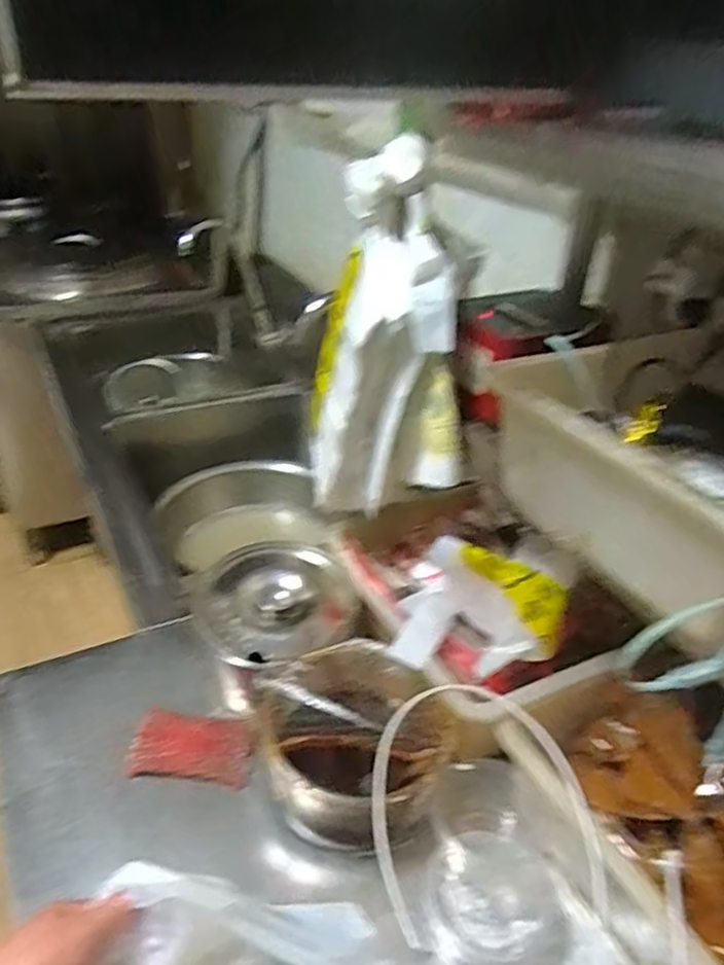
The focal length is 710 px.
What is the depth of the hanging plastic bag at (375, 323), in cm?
73.0
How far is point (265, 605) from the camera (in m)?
0.766
